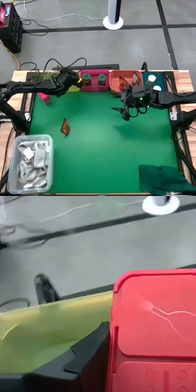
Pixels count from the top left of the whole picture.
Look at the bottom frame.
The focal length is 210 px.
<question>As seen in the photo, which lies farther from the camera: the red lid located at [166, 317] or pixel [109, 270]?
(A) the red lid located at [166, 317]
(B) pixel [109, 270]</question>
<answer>B</answer>
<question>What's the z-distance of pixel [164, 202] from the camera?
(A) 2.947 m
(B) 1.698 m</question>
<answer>B</answer>
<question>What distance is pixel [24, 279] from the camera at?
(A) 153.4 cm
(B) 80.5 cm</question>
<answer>A</answer>
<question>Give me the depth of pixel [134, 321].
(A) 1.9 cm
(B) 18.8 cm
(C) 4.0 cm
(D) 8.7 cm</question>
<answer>D</answer>
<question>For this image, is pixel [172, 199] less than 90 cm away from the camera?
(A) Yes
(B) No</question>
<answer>B</answer>
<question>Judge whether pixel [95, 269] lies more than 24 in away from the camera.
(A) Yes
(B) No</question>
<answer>A</answer>
